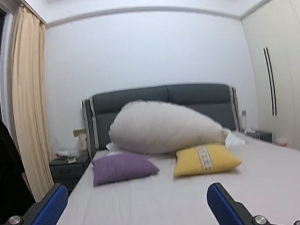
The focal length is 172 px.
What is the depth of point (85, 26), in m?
2.025
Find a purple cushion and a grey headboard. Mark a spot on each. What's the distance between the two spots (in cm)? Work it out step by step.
Purple cushion: at (122, 168), depth ≈ 113.3 cm
Grey headboard: at (164, 94), depth ≈ 212.5 cm
Gap across the image ≈ 84.3 cm
Depth gap = 212.5 - 113.3 = 99.2 cm
Distance = √(gap across the image² + depth gap²) = √(84.3² + 99.2²) = 130.2 cm
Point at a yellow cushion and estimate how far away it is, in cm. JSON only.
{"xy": [206, 161], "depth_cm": 103.0}
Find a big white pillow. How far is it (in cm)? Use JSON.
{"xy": [164, 128], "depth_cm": 146.1}
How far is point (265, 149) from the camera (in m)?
1.247
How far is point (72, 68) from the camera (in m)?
2.116
